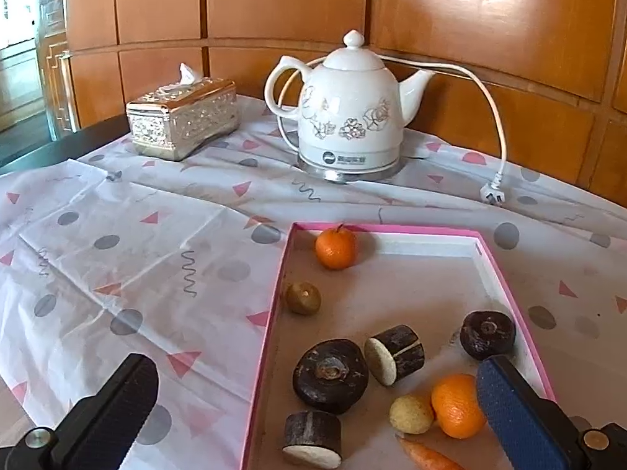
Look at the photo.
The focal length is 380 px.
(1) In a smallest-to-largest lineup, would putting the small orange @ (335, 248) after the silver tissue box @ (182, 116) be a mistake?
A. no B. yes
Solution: B.
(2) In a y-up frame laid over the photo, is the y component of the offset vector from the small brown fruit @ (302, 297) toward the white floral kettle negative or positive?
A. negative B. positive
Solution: B.
